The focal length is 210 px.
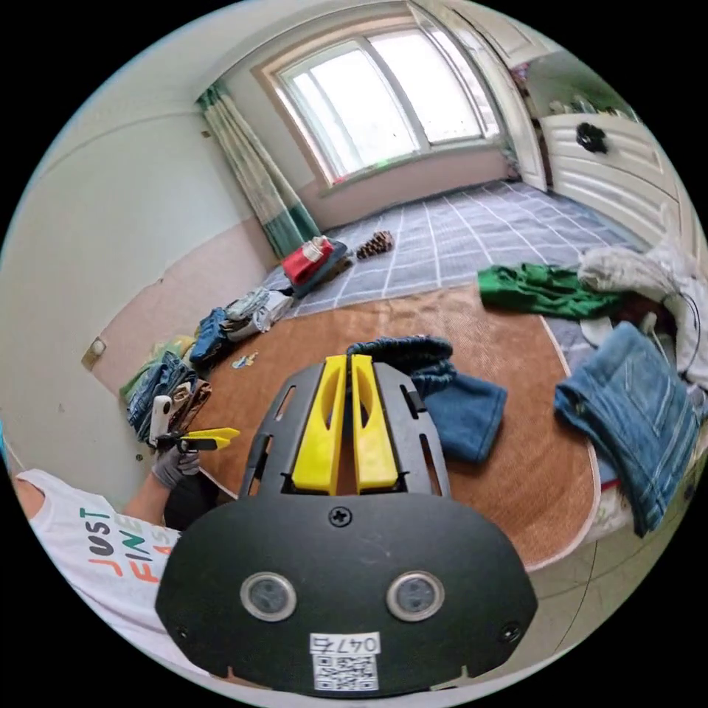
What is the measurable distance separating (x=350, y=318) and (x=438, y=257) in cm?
47.2

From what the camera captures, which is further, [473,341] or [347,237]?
[347,237]

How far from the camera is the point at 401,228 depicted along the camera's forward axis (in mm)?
1215

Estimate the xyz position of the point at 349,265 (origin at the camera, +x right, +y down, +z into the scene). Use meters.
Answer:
(-0.044, -0.516, 1.062)

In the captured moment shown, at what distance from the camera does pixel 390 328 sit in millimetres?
605

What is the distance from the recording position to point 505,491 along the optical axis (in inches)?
9.37

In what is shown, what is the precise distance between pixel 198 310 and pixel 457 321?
5.844ft

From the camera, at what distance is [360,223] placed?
69.73 inches

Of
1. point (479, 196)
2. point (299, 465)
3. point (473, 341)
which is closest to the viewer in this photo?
point (299, 465)

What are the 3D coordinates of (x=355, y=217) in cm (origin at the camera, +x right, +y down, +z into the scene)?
(-2.4, -149.6, 189.6)

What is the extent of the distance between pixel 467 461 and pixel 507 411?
0.403 ft

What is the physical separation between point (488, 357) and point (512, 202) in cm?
143.3

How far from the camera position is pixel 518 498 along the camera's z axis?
0.721 ft

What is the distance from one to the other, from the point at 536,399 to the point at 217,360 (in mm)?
1274

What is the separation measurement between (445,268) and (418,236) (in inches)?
18.41

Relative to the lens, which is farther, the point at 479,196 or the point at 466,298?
the point at 479,196

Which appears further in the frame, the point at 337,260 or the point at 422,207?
the point at 422,207

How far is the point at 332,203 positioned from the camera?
1810 millimetres

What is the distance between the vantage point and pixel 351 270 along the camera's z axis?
3.337ft

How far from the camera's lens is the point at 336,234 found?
1.806 meters

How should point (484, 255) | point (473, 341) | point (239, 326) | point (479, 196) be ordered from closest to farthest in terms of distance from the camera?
1. point (473, 341)
2. point (484, 255)
3. point (239, 326)
4. point (479, 196)

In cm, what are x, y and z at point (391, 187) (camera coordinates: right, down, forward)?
(32.9, -166.9, 159.4)

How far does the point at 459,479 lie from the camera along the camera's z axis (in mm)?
286
